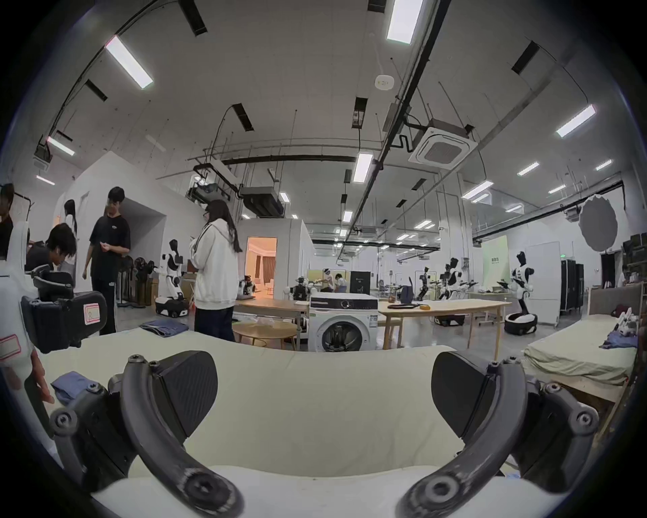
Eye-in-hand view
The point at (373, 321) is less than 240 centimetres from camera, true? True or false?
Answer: True.
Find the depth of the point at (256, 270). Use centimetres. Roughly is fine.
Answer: Somewhere near 685 centimetres.
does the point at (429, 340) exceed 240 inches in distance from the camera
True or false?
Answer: False.
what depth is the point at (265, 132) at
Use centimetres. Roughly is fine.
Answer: It's about 501 centimetres away.
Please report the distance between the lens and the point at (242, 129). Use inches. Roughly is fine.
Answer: It's 188 inches away.
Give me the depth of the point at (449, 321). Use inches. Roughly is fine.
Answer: Roughly 141 inches from the viewpoint.
